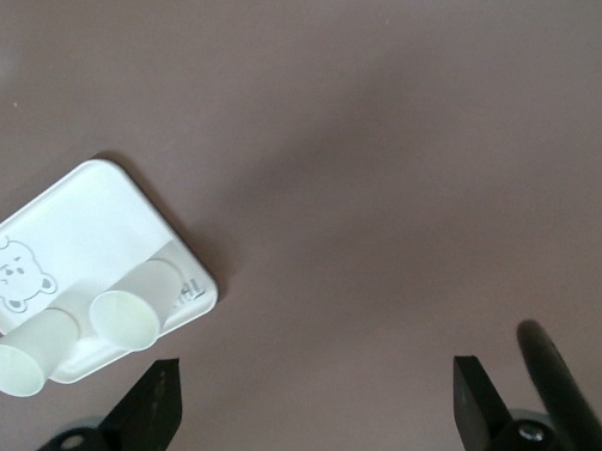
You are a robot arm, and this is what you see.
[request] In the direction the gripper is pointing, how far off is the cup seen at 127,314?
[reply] 30.3 cm
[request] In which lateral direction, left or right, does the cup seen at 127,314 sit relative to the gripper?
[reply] Left
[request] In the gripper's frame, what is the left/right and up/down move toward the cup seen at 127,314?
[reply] Left by 21.3 cm, down by 9.8 cm
